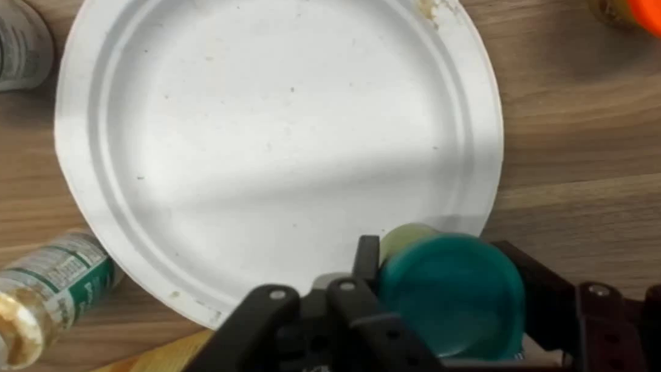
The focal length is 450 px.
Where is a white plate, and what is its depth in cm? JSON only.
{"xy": [280, 121], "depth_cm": 23.2}
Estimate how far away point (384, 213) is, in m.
0.245
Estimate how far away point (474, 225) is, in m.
0.228
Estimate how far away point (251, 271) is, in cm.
26.2
